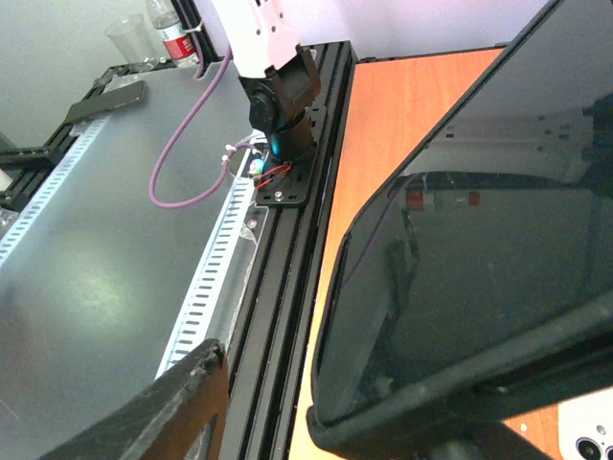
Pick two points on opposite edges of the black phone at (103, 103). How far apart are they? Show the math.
Actual size ~ 17.7 cm
Edge pixels: (66, 116), (145, 89)
Apparent size = sqrt((145 - 66)**2 + (116 - 89)**2) = 83 px
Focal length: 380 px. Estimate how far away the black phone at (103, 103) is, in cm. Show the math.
Depth = focal length * actual size / apparent size = 380 * 17.7 / 83 = 81.0 cm
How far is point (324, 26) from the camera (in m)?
0.693
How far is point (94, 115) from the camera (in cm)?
75.1
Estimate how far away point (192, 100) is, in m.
0.704
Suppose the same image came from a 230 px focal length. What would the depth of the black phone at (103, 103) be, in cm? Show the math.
Depth = focal length * actual size / apparent size = 230 * 17.7 / 83 = 49.0 cm
